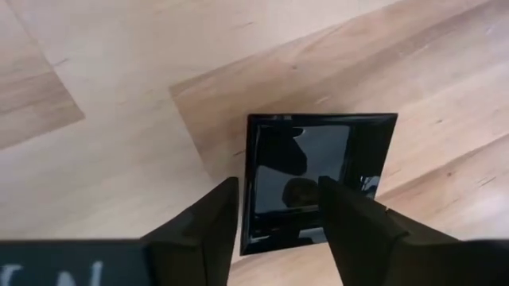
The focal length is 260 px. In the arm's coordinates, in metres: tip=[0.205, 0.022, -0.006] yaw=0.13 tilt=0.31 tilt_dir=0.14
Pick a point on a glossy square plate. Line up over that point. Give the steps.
Glossy square plate: pixel (319, 171)
Going straight down, the gripper lands at: (280, 190)
Offset right in the picture ≈ 0.013 m
Offset up in the picture ≈ 0.010 m
Picture right, in the arm's axes = (cos(yaw), sin(yaw)) = (cos(0.13), sin(0.13)) = (0.992, 0.130)
Picture up, in the arm's axes = (-sin(yaw), cos(yaw)) = (-0.130, 0.992)
Move = offset right * picture right + offset up * picture up = 0.013 * (0.992, 0.130) + 0.010 * (-0.130, 0.992) = (0.012, 0.012) m
Goal = tip + move = (0.205, 0.022) + (0.012, 0.012) = (0.217, 0.034) m
Length of the move = sqrt(0.012^2 + 0.012^2) = 0.017 m
Already lined up (within 0.02 m)? 0.017 < 0.02, so yes
